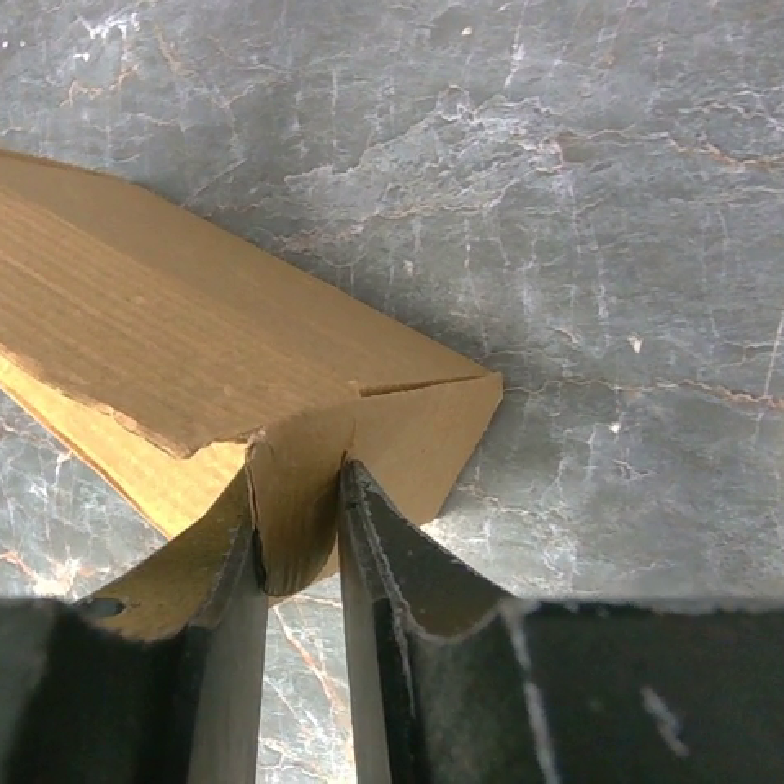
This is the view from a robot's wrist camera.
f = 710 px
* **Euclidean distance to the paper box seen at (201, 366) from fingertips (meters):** 0.031
